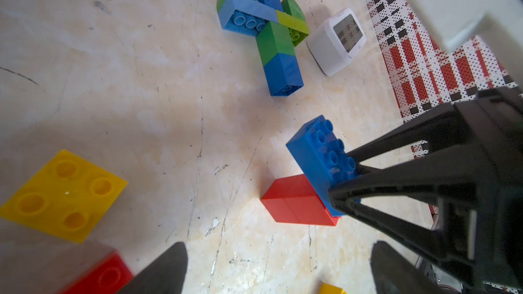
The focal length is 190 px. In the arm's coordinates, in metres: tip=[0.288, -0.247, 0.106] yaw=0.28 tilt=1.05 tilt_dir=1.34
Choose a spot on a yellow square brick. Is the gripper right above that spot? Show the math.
Yellow square brick: at (62, 203)
Where the gripper would land: (207, 242)
Error right in the picture ≈ -0.086 m
Error up in the picture ≈ 0.022 m
Picture right, in the arm's axes = (cos(yaw), sin(yaw)) = (cos(0.28), sin(0.28)) = (0.961, 0.276)
Picture up, in the arm's axes = (-sin(yaw), cos(yaw)) = (-0.276, 0.961)
Move = error right × picture right + error up × picture up = -0.086 × (0.961, 0.276) + 0.022 × (-0.276, 0.961) = (-0.089, -0.003) m
Target = tip + move = (0.288, -0.247) + (-0.089, -0.003) = (0.199, -0.250) m
Distance to move = √((-0.089)² + (-0.003)²) = 0.089 m
Lined up (within 0.02 m)? 0.089 ≥ 0.02, so no
